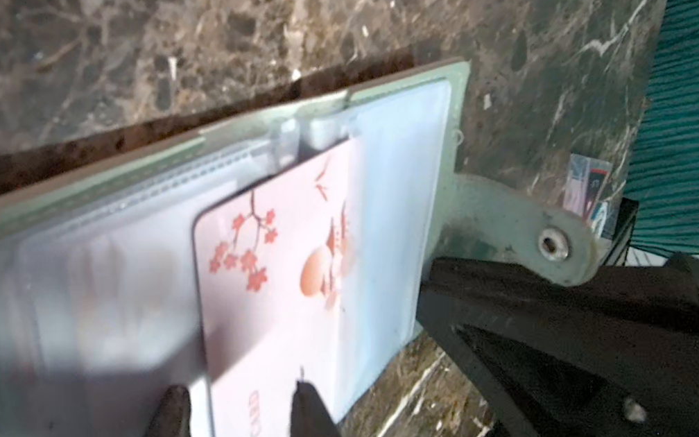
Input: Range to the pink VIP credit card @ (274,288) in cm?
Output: The depth is 11.1 centimeters.
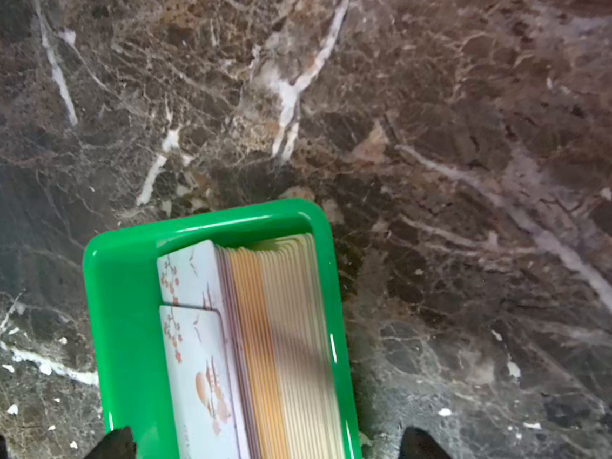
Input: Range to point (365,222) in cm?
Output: The depth is 15.2 centimeters.
